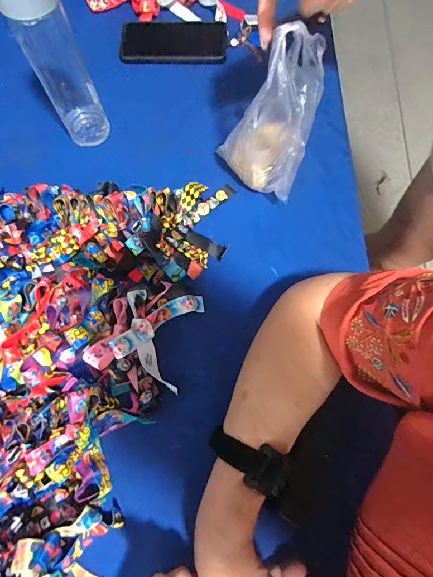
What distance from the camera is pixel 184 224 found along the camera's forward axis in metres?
0.410

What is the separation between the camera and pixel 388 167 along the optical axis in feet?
4.729

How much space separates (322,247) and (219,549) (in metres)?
0.335

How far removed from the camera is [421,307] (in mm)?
221

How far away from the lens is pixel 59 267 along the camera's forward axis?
0.392 meters

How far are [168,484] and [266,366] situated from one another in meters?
0.166

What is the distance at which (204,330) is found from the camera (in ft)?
1.298

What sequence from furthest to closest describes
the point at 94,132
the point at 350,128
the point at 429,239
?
the point at 350,128
the point at 429,239
the point at 94,132

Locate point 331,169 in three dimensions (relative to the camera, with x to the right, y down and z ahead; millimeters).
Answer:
(161, -165, 454)

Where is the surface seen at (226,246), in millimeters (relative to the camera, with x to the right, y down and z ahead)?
(13, -55, 423)

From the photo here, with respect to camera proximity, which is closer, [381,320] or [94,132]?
[381,320]

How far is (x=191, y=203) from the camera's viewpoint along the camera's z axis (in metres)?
0.433

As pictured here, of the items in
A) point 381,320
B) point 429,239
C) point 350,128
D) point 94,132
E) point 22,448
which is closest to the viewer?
point 381,320

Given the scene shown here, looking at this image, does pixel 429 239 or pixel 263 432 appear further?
pixel 429 239

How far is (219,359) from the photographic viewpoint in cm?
39.2

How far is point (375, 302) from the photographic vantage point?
259 mm

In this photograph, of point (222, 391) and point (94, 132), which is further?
point (94, 132)

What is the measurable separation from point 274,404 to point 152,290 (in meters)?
0.187

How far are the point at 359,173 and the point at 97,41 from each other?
1.259 m

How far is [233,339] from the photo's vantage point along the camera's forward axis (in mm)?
400

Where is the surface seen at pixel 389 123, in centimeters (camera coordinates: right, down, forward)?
(81.0, -77.4, 152.5)

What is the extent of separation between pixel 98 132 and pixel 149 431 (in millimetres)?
420

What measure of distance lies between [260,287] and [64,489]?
0.986 feet
